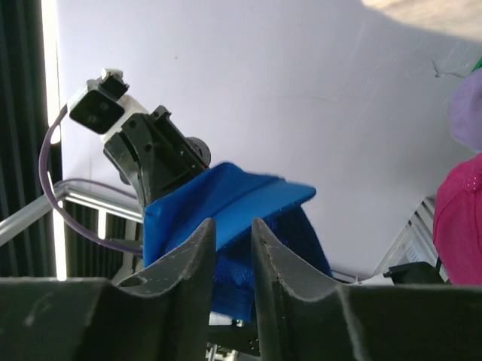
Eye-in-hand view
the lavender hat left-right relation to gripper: right
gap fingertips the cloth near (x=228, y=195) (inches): 3
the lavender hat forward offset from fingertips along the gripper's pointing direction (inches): 10
